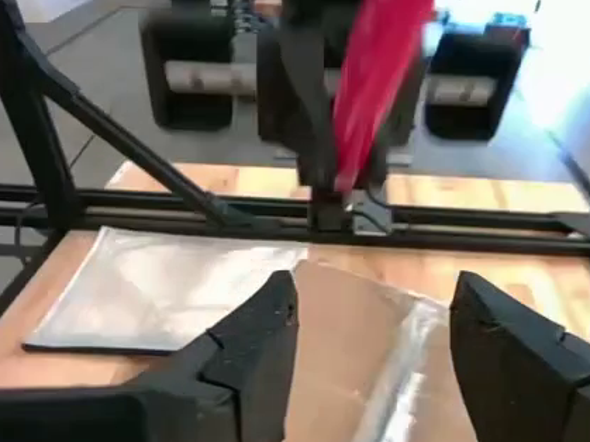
deeper of the spot at (203, 248) and the spot at (562, 410): The spot at (203, 248)
the spot at (578, 96) distance to camera: 116.4 inches
camera-to-spot at (278, 287) distance: 3.7 inches
farther object (the spot at (507, 265) | the spot at (492, 437)): The spot at (507, 265)
the spot at (251, 211) observed depth: 26.0 inches
